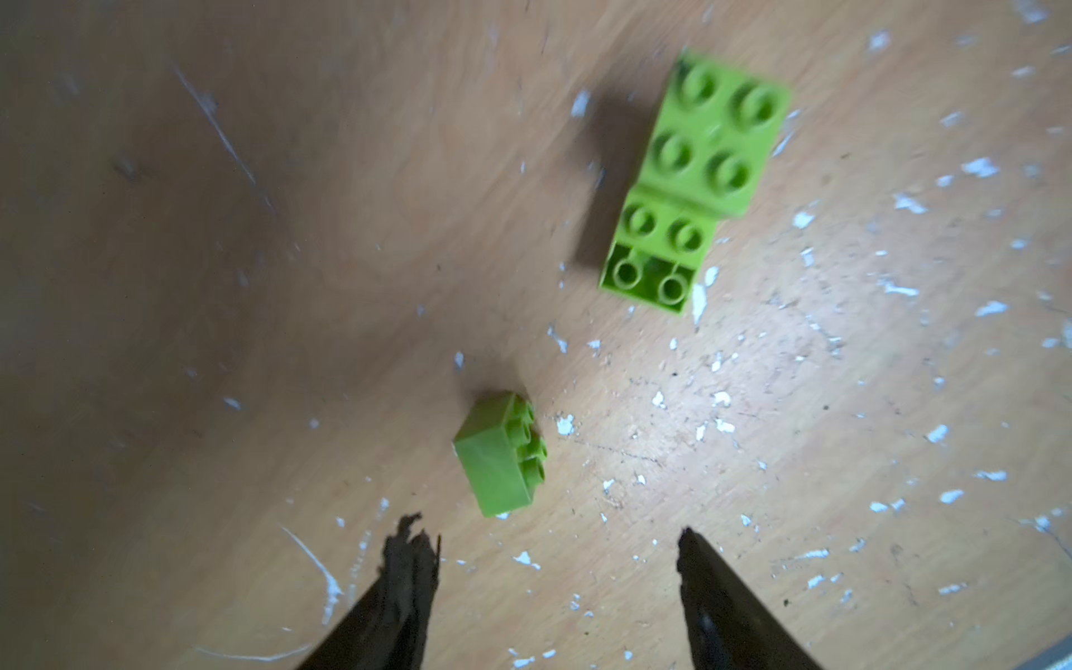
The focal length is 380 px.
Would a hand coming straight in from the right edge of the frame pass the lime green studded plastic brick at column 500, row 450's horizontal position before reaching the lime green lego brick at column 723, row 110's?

no

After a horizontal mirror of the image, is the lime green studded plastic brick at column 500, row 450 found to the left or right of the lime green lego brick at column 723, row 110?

right

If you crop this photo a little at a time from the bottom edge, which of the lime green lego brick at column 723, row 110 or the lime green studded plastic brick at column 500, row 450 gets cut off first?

the lime green studded plastic brick

